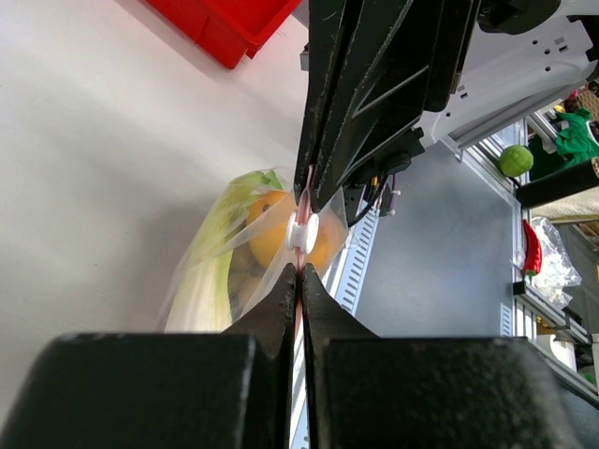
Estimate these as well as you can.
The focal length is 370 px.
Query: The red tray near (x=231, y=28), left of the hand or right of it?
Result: left
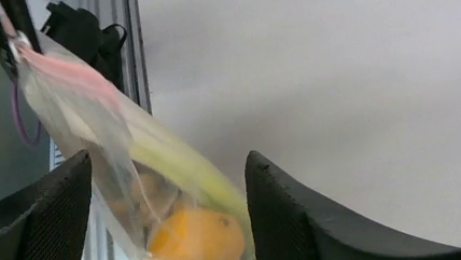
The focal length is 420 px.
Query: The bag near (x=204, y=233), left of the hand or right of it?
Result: right
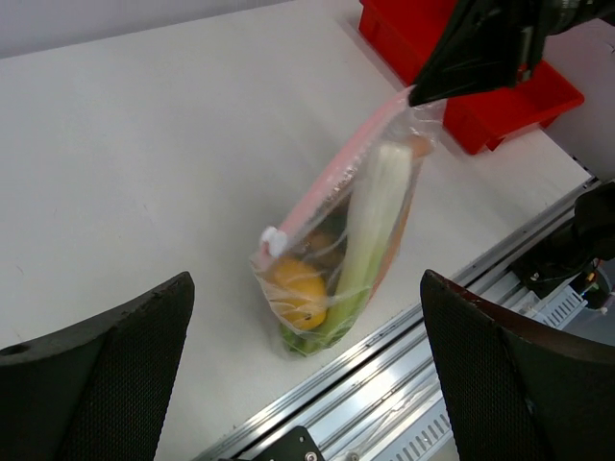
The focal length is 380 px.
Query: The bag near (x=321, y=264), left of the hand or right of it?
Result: right
